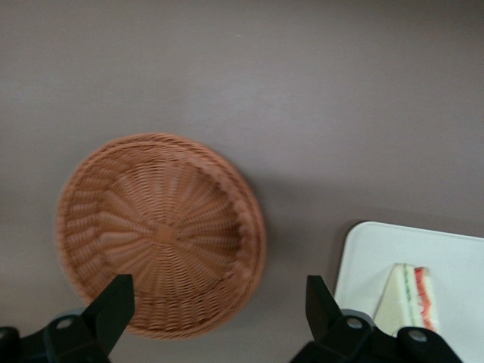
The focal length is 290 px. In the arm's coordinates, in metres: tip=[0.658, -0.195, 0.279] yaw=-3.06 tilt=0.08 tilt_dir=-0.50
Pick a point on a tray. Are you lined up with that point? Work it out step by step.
Tray: pixel (454, 258)
Spot straight below the gripper: (245, 205)
Offset right in the picture ≈ 0.302 m
Offset up in the picture ≈ -0.089 m
Picture right, in the arm's axes = (cos(yaw), sin(yaw)) = (cos(-3.06), sin(-3.06)) = (-0.997, -0.082)
Picture up, in the arm's axes = (-sin(yaw), cos(yaw)) = (0.082, -0.997)
Move = offset right · picture right + offset up · picture up = 0.302 · (-0.997, -0.082) + (-0.089) · (0.082, -0.997) = (-0.308, 0.064) m
Target = tip + move = (0.658, -0.195) + (-0.308, 0.064) = (0.350, -0.131) m
Length of the move = √((-0.308)² + 0.064²) = 0.315 m
Lined up (within 0.02 m)? 0.315 ≥ 0.02, so no
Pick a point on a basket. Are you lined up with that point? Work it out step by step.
Basket: pixel (159, 235)
Spot straight below the gripper: (245, 205)
Offset right in the picture ≈ -0.132 m
Offset up in the picture ≈ -0.055 m
Picture right, in the arm's axes = (cos(yaw), sin(yaw)) = (cos(-3.06), sin(-3.06)) = (-0.997, -0.082)
Picture up, in the arm's axes = (-sin(yaw), cos(yaw)) = (0.082, -0.997)
Move = offset right · picture right + offset up · picture up = -0.132 · (-0.997, -0.082) + (-0.055) · (0.082, -0.997) = (0.127, 0.066) m
Target = tip + move = (0.658, -0.195) + (0.127, 0.066) = (0.785, -0.129) m
Length of the move = √(0.127² + 0.066²) = 0.143 m
Lined up (within 0.02 m)? 0.143 ≥ 0.02, so no
